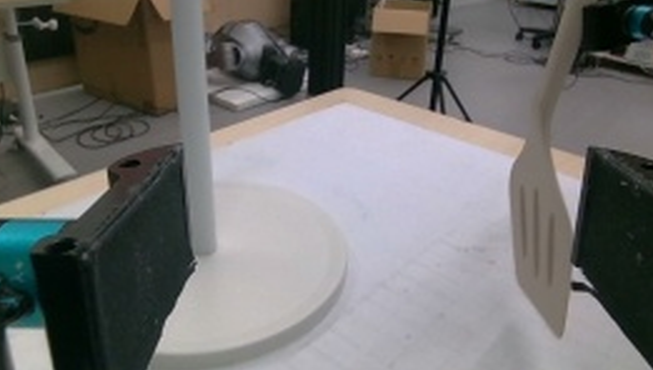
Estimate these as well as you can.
> Depth of the surface at column 311, row 313 from the viewer? Answer in centimetres. No need to be exact. Digits only.
35
> distance from camera to the surface at column 511, row 273? Answer in centimetres. No need to be exact. Digits only.
41
> closer to camera: the surface at column 131, row 116 or the surface at column 228, row 203?
surface at column 228, row 203
> Out of the surface at column 123, row 31 and the surface at column 113, row 353, which is closer in?
surface at column 113, row 353
> Checking: how far is the surface at column 131, row 116 from the surface at column 123, row 31? Answer in centimetres. No need to be exact. Digits only.
35
> Estimate how far from the lens the surface at column 301, row 98 is. Answer in centimetres. No need to be exact. Digits only.
249
> Could you work out the distance between the surface at column 311, row 313 and the surface at column 511, row 273? Answer in centimetres. No need to be exact. Digits only.
16
